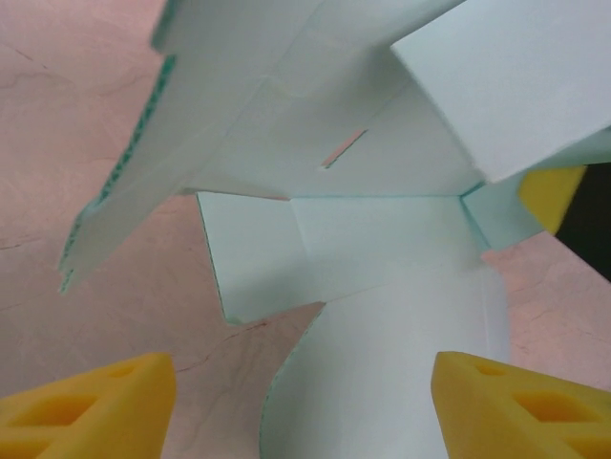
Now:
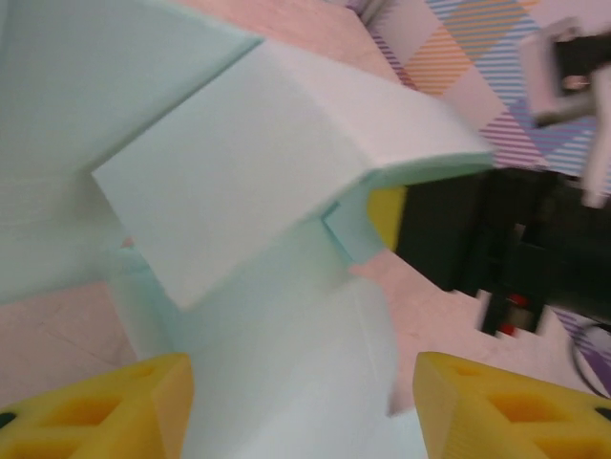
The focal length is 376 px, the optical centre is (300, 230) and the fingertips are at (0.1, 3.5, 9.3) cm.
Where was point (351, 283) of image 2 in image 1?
[481, 271]
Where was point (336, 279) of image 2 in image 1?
[467, 262]
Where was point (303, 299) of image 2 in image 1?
[431, 276]
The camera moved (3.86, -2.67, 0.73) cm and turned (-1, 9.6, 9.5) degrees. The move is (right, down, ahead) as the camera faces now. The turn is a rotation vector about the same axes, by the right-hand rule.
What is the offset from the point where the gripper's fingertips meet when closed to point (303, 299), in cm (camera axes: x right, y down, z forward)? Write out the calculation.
Same point in image 1: (431, 276)
Lens distortion: small
Without the rotation = (431, 276) rotated by (1, -9.6, -9.5) degrees = (369, 251)
Disparity in x = 369 - 303 = 66 px
Pixels from centre = 369 - 300 = 69 px
Depth = (focal length * move right - pixels from centre * move ahead) / disparity = (376 * 3.86 - 69 * 0.73) / 66 = (1451.36 - 50.37) / 66 = 1400.99 / 66 = 21.2 cm
Right of the camera = (x - centre x) * depth / focal length = (303 - 300) * 21.2 / 376 = 0.2 cm
Down from the camera = (y - centre y) * depth / focal length = (299 - 230) * 21.2 / 376 = 3.9 cm
Offset = (right, down, depth) - fingertips = (0.2, 3.9, 21.2) - (0.1, 3.5, 9.3) = (0.1, 0.4, 11.9) cm
Is that point where the fingertips would close? no
